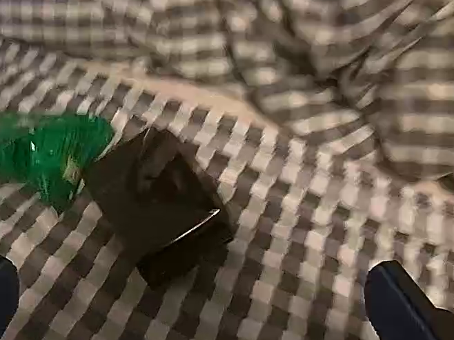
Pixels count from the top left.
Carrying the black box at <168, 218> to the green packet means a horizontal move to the left in the frame.
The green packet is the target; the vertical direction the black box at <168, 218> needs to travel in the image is up.
